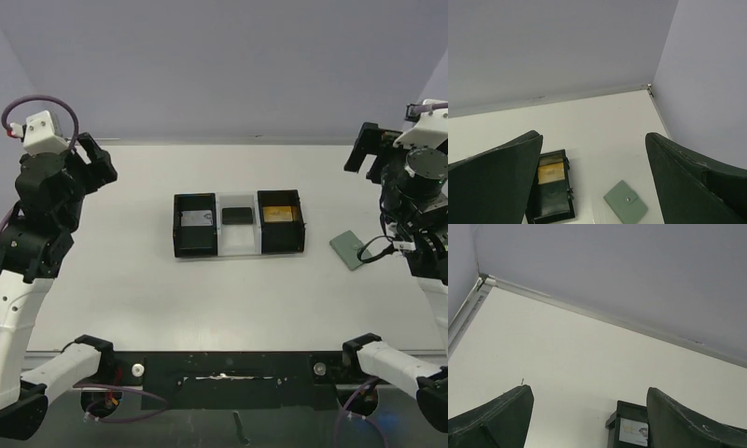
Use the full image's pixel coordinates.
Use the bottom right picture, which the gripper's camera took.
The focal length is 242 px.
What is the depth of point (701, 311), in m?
0.66
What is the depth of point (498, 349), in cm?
58.6
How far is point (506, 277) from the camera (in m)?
0.69
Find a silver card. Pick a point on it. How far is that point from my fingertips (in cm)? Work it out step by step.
Where the fingertips would meet: pixel (588, 389), depth: about 15.0 cm
Silver card: pixel (633, 431), depth: about 56.8 cm
Ahead = object depth - fingertip depth = 56.8 - 15.0 = 41.8 cm
Right of the fingertips: about 9.3 cm
Down from the fingertips: about 14.3 cm
Straight-line distance = sqrt(ahead^2 + right^2 + down^2) = sqrt(41.8^2 + 9.3^2 + 14.3^2) = 45.1 cm
